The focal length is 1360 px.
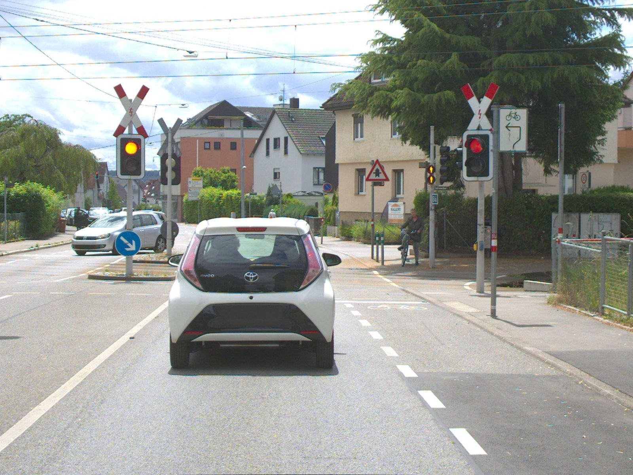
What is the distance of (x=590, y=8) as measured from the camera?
124 ft

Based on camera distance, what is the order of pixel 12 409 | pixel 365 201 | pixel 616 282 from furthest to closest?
pixel 365 201 > pixel 616 282 > pixel 12 409

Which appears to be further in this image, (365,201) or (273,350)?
(365,201)

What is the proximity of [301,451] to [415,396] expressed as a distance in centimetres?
290

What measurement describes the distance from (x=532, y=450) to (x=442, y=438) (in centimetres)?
69

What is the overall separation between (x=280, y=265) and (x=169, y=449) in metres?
4.12

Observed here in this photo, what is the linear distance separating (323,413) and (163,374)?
2.80 meters

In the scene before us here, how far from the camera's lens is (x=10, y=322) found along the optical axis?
18.7 metres

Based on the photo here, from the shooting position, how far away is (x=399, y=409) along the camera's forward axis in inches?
416

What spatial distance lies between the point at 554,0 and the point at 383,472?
31671 mm

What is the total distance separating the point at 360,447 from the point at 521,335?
8731 mm

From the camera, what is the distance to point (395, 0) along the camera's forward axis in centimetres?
4230

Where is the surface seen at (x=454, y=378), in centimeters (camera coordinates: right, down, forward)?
(129, 130, 1264)

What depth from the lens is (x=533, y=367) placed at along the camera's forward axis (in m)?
13.8

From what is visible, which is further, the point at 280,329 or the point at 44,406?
the point at 280,329

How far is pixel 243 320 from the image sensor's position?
12767 millimetres

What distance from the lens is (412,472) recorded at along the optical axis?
8038 millimetres

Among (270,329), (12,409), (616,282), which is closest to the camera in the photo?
(12,409)

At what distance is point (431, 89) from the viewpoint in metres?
40.1

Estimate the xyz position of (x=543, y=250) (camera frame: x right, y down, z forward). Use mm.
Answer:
(6871, 403, 41243)

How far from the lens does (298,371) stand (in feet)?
42.9

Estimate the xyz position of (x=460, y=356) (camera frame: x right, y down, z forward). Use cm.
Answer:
(157, 128, 1479)
